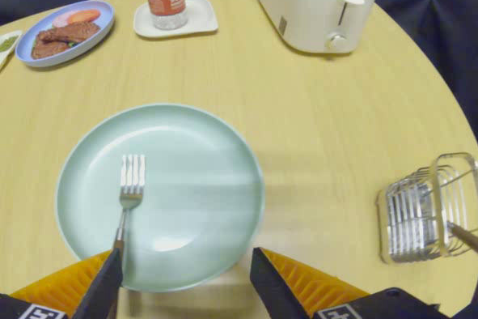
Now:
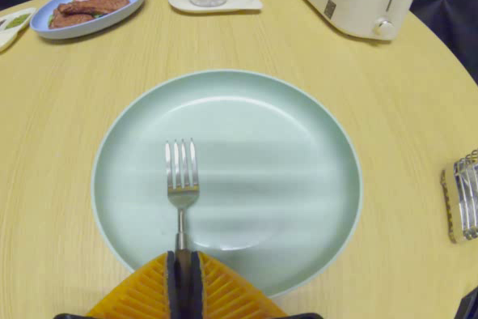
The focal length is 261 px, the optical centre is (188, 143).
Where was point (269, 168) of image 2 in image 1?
[193, 188]
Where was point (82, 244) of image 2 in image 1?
[55, 240]
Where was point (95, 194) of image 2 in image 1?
[60, 206]
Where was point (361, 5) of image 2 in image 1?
[311, 20]
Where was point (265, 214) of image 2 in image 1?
[185, 225]
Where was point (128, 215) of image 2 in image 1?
[85, 221]
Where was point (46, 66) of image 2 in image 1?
[29, 92]
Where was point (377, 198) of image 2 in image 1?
[295, 216]
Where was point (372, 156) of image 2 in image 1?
[298, 176]
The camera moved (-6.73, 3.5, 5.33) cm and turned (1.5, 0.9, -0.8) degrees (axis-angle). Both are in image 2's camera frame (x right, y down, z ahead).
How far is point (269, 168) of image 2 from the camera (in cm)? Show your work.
Same point in image 1: (193, 188)
Lens distortion: too large to triangulate
Depth ≈ 20.8 cm
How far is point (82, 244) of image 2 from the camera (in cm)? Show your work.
Same point in image 1: (55, 240)
Lens distortion: too large to triangulate
Depth ≈ 18.4 cm
